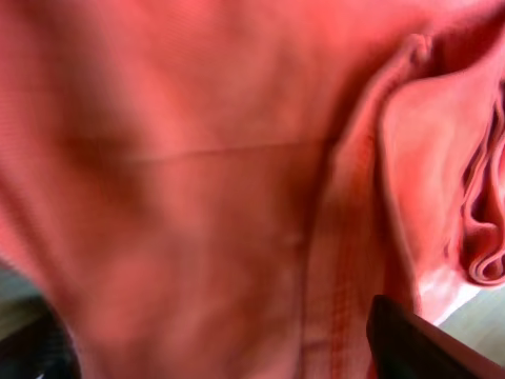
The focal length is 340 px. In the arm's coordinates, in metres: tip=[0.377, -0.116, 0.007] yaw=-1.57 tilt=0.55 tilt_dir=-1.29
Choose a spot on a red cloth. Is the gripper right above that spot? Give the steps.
Red cloth: pixel (233, 164)
Where the gripper would land: (200, 279)
Offset right in the picture: about 0.013 m
Offset up in the picture: about 0.036 m
Picture right, in the arm's axes = (cos(yaw), sin(yaw)) = (cos(-1.57), sin(-1.57)) = (0.001, -1.000)
Picture up, in the arm's axes = (-sin(yaw), cos(yaw)) = (1.000, 0.001)
Move = offset right * picture right + offset up * picture up = 0.013 * (0.001, -1.000) + 0.036 * (1.000, 0.001) = (0.036, -0.013) m
New position = tip + move = (0.377, -0.116) + (0.036, -0.013) = (0.413, -0.129) m
Distance to move = sqrt(0.036^2 + (-0.013)^2) = 0.038 m
Lined up (within 0.02 m)? 0.038 >= 0.02, so no
